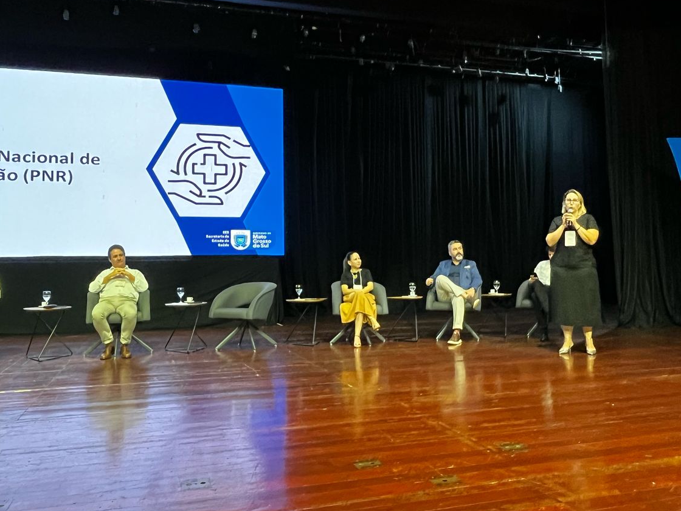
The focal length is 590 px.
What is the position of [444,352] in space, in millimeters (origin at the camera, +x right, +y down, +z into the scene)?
(896, 827, 5148)

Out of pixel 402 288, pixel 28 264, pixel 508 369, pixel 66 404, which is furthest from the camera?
pixel 402 288

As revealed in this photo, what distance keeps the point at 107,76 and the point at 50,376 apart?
166 inches

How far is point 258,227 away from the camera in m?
7.69

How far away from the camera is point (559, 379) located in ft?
12.2

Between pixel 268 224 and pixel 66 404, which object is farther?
pixel 268 224

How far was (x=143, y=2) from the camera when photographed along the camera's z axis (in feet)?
23.2

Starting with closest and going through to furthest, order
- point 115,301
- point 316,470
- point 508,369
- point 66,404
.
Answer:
point 316,470 → point 66,404 → point 508,369 → point 115,301

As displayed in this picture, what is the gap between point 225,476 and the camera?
2.06 m

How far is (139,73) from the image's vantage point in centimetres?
750

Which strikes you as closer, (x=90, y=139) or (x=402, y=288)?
(x=90, y=139)

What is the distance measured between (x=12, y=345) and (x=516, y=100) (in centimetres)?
814

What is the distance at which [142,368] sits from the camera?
4.58 metres

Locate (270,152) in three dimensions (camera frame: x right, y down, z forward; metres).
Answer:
(-0.93, -1.37, 7.79)

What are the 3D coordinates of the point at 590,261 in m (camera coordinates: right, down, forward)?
(1.97, 0.05, 4.68)

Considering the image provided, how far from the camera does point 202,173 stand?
7426 millimetres

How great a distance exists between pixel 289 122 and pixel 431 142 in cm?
241

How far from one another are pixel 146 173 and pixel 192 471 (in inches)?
224

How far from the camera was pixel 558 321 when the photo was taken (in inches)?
187

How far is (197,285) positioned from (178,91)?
2447 millimetres

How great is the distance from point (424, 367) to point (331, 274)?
14.3 feet

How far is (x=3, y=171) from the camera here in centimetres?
669

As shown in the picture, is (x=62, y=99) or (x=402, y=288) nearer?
(x=62, y=99)
